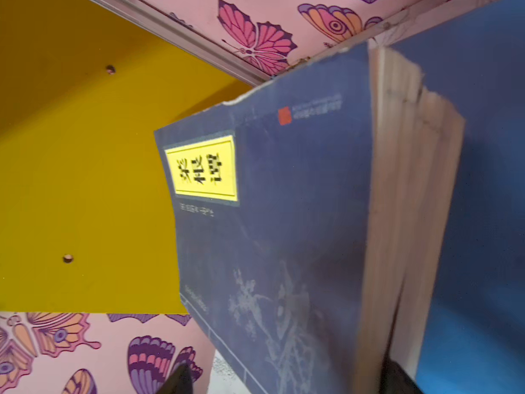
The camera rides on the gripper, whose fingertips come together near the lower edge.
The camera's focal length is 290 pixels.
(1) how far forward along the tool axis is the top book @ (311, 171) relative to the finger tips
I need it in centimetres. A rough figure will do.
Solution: Around 2 cm to go.
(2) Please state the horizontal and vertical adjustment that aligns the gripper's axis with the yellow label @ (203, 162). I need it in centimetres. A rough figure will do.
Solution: Go 4 cm to the left and 4 cm up.
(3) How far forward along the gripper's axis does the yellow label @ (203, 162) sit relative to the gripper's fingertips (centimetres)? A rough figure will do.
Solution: 9 cm along the approach axis.
